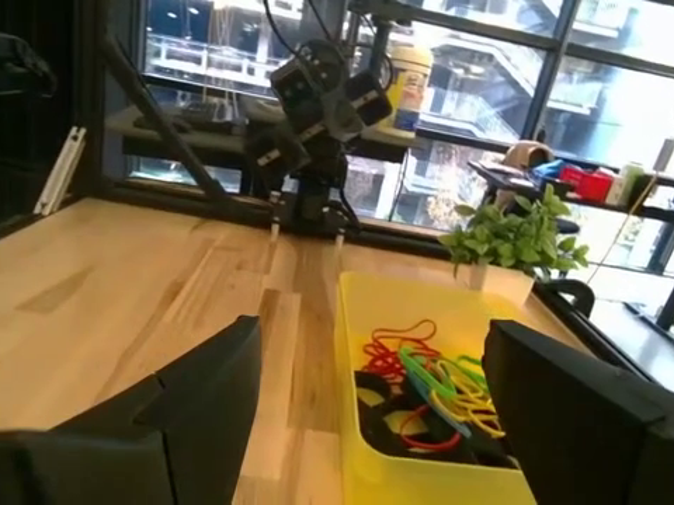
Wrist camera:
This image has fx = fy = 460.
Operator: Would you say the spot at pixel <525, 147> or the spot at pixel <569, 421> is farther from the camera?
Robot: the spot at pixel <525, 147>
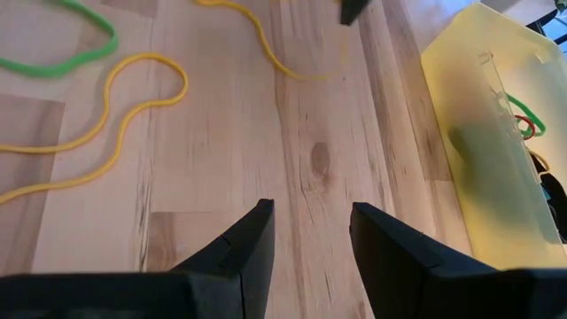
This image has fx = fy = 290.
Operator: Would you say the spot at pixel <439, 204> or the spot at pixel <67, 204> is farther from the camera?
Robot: the spot at pixel <439, 204>
